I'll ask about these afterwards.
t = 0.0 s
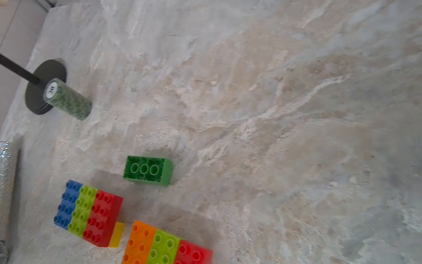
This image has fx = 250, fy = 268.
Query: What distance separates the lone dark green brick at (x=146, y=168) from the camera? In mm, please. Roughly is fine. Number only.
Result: 330
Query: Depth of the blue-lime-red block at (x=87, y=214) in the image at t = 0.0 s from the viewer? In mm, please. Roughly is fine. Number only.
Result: 307
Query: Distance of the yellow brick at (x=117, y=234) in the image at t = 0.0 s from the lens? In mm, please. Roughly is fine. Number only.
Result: 313
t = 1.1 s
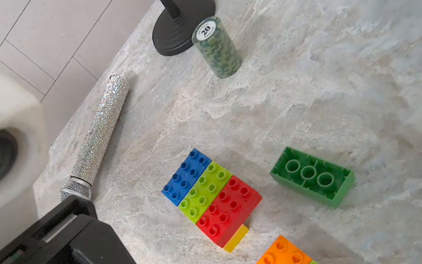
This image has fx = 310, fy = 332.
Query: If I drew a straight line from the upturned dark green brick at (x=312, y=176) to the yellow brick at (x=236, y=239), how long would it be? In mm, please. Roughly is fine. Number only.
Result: 96
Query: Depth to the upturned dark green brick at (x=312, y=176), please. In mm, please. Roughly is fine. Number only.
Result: 336
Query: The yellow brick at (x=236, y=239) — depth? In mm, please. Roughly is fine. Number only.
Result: 341
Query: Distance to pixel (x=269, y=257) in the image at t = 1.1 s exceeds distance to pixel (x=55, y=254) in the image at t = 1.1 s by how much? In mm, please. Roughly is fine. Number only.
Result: 166
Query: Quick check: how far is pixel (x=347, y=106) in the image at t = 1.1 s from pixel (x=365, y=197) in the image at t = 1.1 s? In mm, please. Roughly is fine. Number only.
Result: 97
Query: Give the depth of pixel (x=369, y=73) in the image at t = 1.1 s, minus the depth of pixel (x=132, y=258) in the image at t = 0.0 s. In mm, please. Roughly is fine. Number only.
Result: 129
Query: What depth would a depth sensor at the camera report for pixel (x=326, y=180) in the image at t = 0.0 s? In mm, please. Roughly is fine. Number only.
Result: 267
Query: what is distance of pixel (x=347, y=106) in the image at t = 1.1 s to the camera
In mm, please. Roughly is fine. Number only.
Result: 381
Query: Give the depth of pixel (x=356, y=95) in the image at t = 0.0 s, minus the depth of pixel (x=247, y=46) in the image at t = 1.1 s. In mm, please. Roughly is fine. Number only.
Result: -201
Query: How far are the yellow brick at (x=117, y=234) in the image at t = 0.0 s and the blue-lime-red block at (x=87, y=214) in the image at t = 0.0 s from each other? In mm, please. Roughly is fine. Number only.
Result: 49
